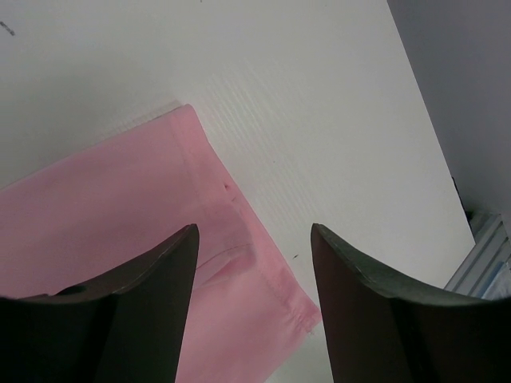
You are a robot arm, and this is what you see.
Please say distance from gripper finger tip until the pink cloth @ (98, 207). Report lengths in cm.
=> 10.3 cm.
